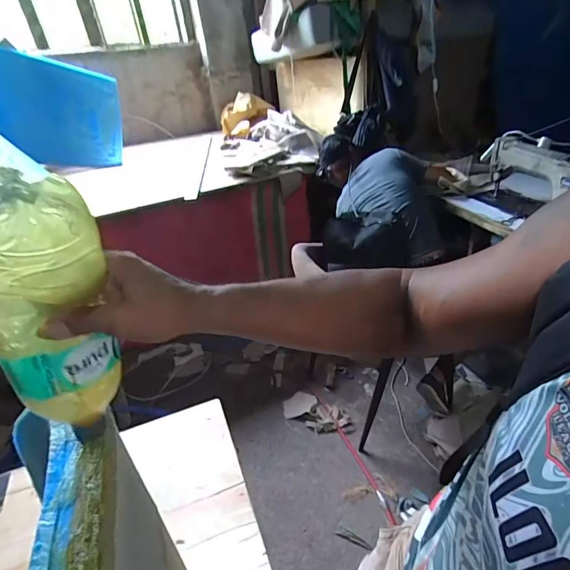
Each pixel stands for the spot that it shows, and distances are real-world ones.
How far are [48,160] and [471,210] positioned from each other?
2255mm

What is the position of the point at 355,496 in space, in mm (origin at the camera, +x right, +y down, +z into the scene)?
(266, 779, 1362)

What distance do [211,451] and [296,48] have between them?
6.666 ft

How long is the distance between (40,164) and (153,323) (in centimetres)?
237.0

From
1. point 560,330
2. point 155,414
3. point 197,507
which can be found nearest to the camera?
point 560,330

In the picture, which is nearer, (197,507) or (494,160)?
(197,507)

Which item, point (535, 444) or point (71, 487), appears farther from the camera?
point (71, 487)

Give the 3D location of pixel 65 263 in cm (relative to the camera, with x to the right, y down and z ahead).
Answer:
(-15.0, -1.3, 29.0)

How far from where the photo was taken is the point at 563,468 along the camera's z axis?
189 millimetres

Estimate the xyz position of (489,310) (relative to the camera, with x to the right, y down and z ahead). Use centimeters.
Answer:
(15.2, 2.0, 27.1)

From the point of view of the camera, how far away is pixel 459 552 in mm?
280

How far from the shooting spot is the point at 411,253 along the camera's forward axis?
1.554 metres

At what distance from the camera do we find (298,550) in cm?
127.6

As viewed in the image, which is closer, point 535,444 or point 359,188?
point 535,444

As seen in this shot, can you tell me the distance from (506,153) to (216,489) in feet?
4.789

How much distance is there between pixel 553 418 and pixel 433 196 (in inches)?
60.20

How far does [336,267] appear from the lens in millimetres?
1389

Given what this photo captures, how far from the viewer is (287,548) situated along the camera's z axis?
128.3 centimetres

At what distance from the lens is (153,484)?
952 millimetres

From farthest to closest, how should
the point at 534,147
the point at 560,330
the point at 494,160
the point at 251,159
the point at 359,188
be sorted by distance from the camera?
the point at 251,159 > the point at 359,188 > the point at 494,160 > the point at 534,147 > the point at 560,330

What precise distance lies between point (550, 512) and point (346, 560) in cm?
126.8

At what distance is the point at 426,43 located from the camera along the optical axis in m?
1.919

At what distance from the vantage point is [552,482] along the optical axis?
194 millimetres
